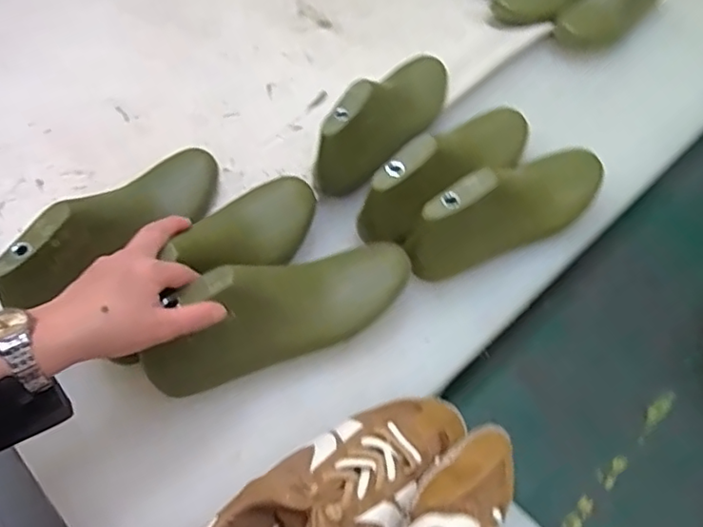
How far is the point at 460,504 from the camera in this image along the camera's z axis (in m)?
0.367

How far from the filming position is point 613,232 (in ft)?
2.198

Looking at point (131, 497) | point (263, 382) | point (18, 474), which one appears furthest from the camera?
point (18, 474)

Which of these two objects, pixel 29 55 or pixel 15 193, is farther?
pixel 29 55

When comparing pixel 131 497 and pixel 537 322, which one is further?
pixel 537 322

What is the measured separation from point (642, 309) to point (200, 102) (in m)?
0.562

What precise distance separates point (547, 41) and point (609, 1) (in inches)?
4.09

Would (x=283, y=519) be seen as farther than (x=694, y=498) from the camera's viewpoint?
No

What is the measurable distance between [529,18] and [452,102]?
215mm

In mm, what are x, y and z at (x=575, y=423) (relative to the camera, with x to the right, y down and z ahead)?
(200, 144, 536)

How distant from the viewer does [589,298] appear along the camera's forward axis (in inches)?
24.32

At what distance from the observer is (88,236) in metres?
0.515

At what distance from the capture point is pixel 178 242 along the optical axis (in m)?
0.482

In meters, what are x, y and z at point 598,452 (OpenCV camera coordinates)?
(0.216, 0.165, 0.522)

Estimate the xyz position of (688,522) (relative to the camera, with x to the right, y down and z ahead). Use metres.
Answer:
(0.277, 0.213, 0.491)

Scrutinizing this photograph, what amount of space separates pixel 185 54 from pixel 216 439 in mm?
560

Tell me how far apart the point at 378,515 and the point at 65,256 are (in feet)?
1.082

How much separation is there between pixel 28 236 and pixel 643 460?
0.552 meters

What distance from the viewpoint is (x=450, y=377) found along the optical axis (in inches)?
20.84

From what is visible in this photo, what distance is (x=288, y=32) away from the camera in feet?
2.646

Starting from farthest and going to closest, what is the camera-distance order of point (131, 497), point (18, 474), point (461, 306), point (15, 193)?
point (18, 474) > point (15, 193) > point (461, 306) > point (131, 497)

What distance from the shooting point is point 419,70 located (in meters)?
0.721

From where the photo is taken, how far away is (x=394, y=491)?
0.405 metres
